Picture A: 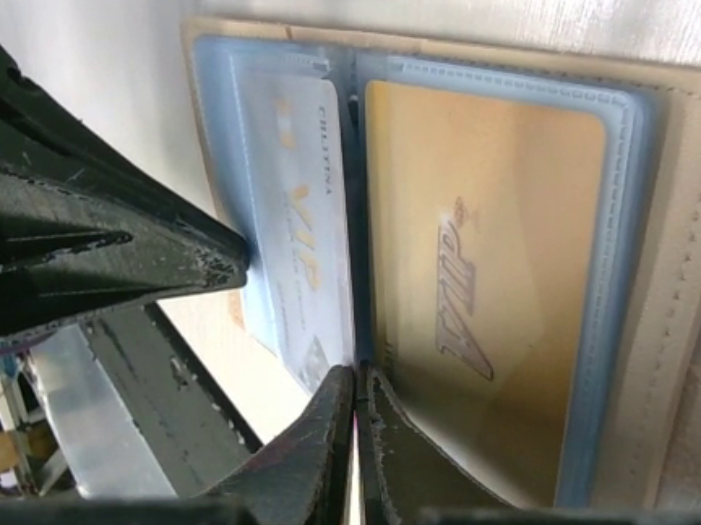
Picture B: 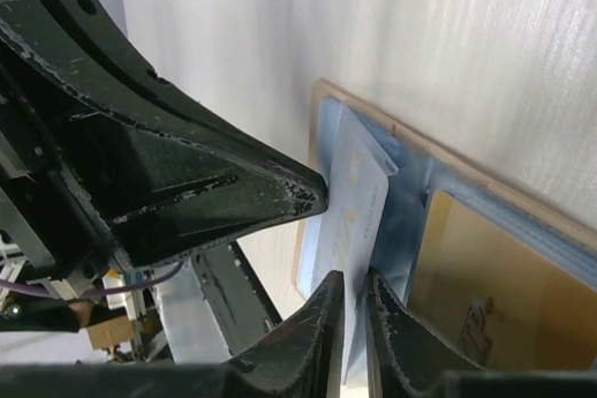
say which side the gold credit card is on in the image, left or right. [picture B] right
